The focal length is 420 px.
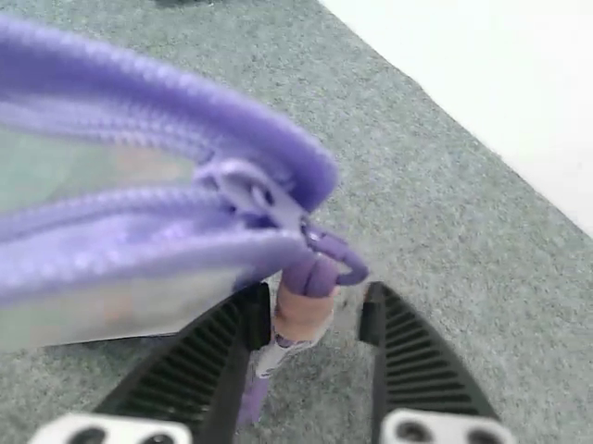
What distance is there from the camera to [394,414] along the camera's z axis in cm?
7.8

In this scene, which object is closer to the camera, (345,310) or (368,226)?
(345,310)

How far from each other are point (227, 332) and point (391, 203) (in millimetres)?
229

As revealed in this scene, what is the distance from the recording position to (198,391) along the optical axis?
0.086m

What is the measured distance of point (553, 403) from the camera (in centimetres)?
25.9

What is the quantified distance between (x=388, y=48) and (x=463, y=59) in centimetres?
7.7

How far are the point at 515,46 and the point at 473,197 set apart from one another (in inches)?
4.62

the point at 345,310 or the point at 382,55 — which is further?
the point at 382,55

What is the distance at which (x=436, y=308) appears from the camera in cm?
27.6

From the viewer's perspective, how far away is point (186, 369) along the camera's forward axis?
0.090 meters

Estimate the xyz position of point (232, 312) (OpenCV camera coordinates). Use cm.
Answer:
(-2.0, 2.4, 11.3)

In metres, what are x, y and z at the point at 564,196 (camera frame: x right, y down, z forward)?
(0.213, -0.021, 0.345)

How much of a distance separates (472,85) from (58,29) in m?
0.340

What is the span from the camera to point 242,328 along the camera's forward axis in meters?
0.111

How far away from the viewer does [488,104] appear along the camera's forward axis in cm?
35.5

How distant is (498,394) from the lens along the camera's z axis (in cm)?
25.5
